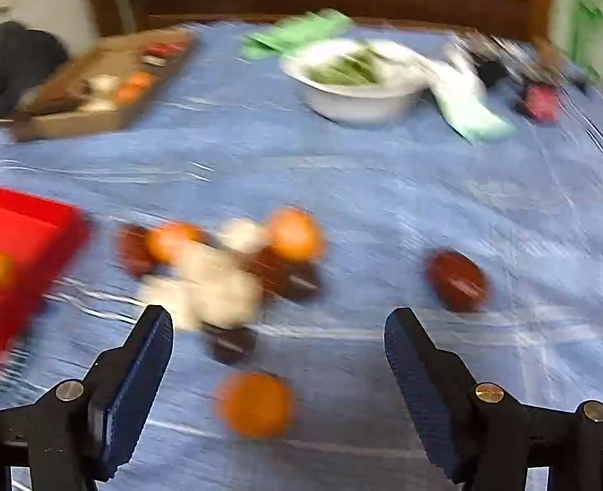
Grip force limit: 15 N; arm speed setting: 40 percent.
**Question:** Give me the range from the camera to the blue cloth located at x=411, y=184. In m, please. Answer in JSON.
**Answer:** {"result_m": 0.313}

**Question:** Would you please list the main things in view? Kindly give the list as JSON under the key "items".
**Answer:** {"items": ["blue cloth", "white bowl with green contents", "cardboard box with assorted items", "red container", "round orange objects", "dark red oval objects", "pale lumpy objects", "green cloth-like item", "black gripper fingers"]}

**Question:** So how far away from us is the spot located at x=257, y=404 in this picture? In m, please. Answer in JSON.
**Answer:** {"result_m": 0.183}

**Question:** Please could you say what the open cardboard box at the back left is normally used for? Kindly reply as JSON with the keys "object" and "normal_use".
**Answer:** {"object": "cardboard box", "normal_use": "holding, storing or carrying items"}

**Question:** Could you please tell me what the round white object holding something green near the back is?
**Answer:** A white bowl

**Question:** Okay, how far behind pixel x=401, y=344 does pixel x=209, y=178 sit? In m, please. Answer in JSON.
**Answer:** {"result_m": 0.243}

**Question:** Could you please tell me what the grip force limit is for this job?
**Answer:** The grip force limit is 15 N.

